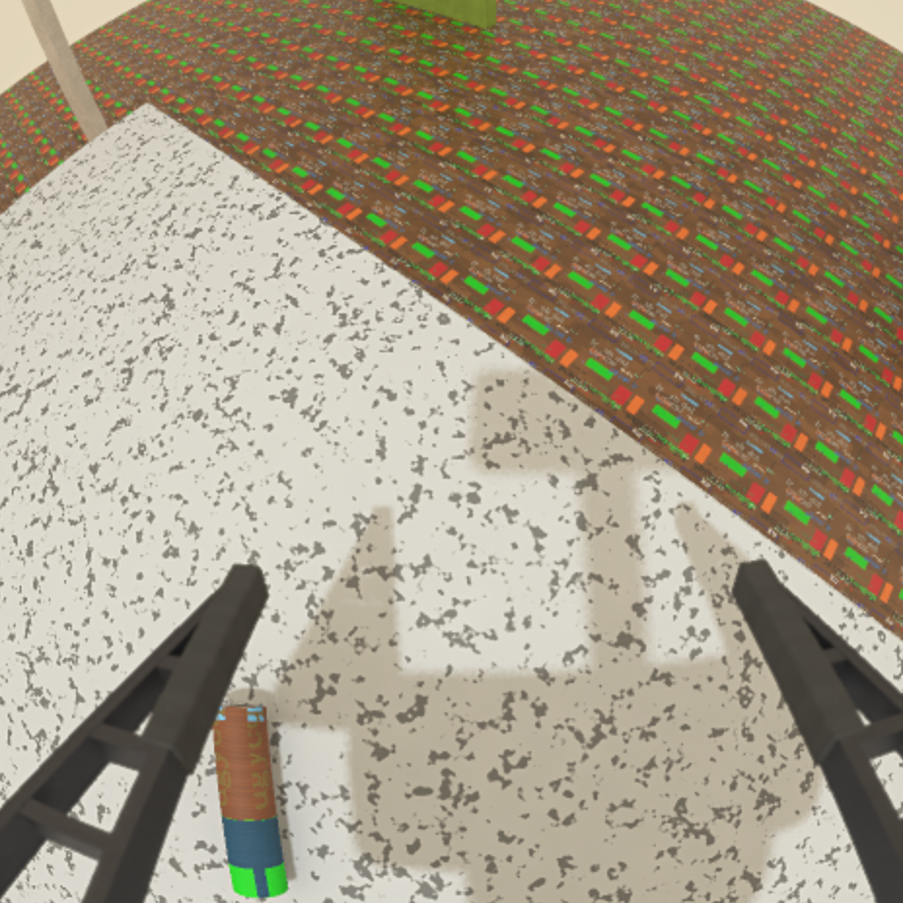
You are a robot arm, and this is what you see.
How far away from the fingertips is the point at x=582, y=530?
About 9.8 cm
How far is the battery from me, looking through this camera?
About 12.4 cm
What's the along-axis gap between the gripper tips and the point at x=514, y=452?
About 10.4 cm
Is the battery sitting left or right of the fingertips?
Left
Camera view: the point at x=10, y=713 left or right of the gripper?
Left
